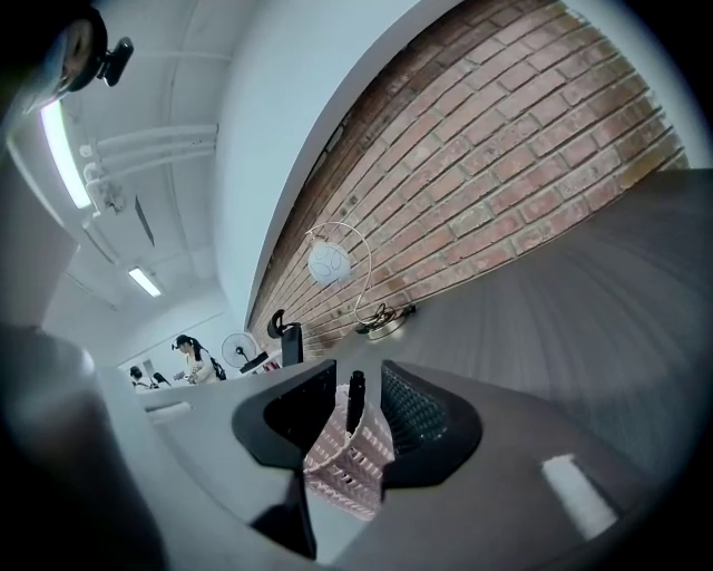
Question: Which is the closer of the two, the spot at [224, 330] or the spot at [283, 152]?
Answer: the spot at [283, 152]

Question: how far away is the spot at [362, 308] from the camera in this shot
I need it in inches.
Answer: about 30.6 inches

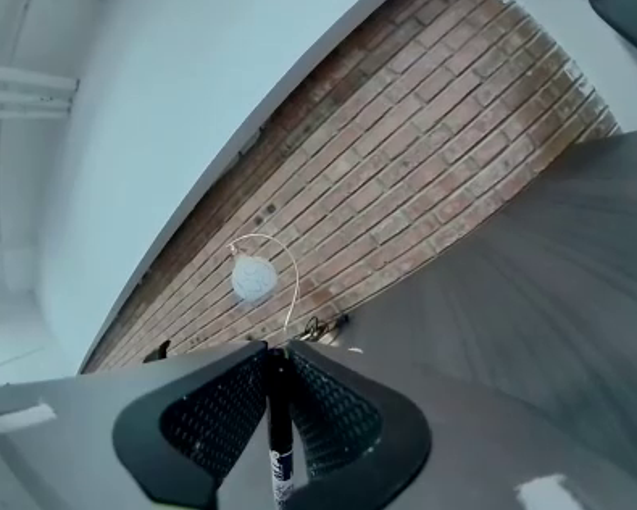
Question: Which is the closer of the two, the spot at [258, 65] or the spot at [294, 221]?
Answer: the spot at [258, 65]

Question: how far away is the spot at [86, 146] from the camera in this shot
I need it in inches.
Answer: about 37.4 inches

